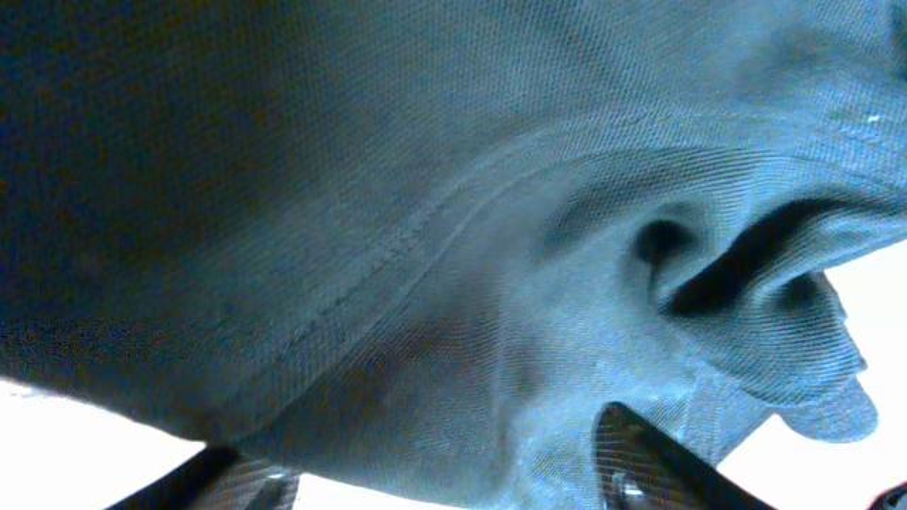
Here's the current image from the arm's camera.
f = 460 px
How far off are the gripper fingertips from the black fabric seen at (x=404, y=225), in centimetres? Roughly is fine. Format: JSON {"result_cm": 4}
